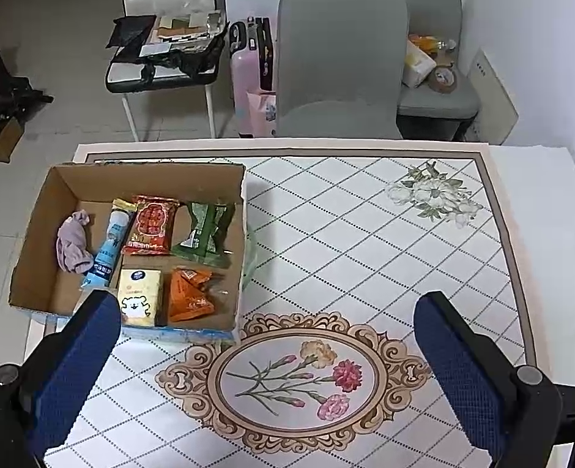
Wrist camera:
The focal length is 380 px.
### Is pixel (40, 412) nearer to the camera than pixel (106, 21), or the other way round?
Pixel (40, 412).

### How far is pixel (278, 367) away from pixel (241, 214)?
About 25.7 cm.

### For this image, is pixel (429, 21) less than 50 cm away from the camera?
No.

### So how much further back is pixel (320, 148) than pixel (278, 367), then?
About 18.1 cm.

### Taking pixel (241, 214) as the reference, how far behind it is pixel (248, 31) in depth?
About 60.5 cm.

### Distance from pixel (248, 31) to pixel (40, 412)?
About 140.6 cm.

